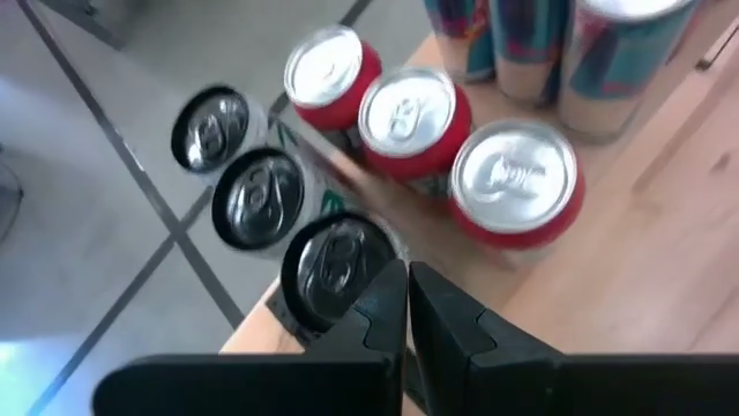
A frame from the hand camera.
The z-distance from the camera to the spot at pixel (30, 254) is 7 feet.
The distance from the spot at pixel (77, 130) to the spot at pixel (143, 262) is 4 feet.
Measured from the camera, the spot at pixel (77, 130) is 8 feet away.
From the lens, the spot at pixel (126, 184) is about 7 feet away.
Taking depth into account, the spot at pixel (17, 101) and the spot at pixel (298, 242) are 12 feet apart.
The picture puts the spot at pixel (17, 101) at a depth of 9 feet.
The spot at pixel (143, 262) is at a depth of 6 feet.
